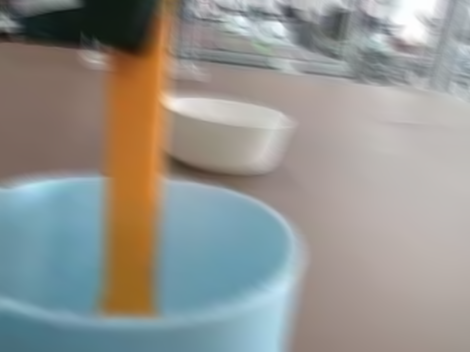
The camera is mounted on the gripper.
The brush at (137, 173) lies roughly 6 cm from the fingertips.
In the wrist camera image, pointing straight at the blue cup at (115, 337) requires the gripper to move up.
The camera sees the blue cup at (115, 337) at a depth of 7 cm.
